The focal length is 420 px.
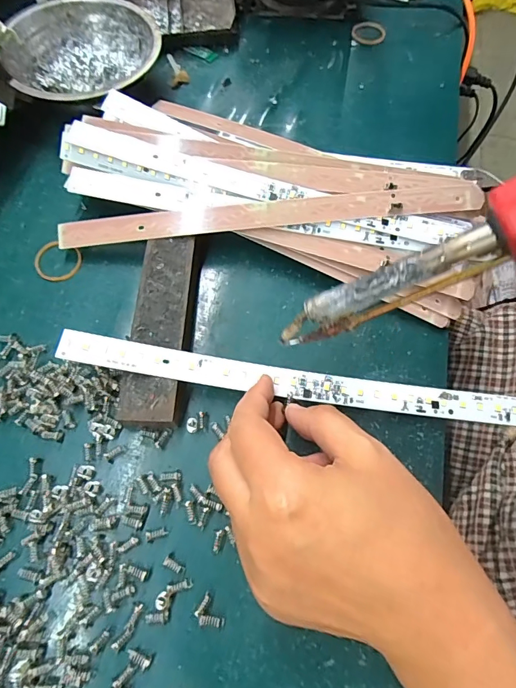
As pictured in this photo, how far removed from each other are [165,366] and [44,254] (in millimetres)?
132

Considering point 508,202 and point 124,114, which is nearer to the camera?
point 508,202

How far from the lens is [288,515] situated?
16.7 centimetres

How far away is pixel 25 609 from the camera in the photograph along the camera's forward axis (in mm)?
214

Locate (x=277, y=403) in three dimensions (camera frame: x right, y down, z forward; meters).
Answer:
(0.011, 0.034, 0.249)

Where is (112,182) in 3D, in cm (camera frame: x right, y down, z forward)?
(-9.8, -11.0, 28.4)

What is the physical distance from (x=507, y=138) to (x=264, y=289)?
137.9 centimetres

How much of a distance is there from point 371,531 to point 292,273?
0.177 m

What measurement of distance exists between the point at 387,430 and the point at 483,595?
10.1cm

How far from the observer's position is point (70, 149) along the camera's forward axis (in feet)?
0.933

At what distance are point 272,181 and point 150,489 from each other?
206 millimetres

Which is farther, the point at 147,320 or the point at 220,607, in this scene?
the point at 147,320

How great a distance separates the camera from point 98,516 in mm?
232

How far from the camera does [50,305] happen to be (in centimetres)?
28.5

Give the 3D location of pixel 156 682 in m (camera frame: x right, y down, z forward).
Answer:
(-0.047, 0.156, 0.206)

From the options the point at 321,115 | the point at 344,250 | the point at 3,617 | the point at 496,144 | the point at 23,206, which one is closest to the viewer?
the point at 3,617

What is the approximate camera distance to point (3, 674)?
0.670ft

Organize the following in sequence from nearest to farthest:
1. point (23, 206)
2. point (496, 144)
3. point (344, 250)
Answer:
point (344, 250)
point (23, 206)
point (496, 144)

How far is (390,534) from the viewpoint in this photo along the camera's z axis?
0.164m

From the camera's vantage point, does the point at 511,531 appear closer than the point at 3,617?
No

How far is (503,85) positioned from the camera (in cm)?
134.1

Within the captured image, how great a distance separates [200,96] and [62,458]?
312mm

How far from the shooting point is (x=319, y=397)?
0.824ft
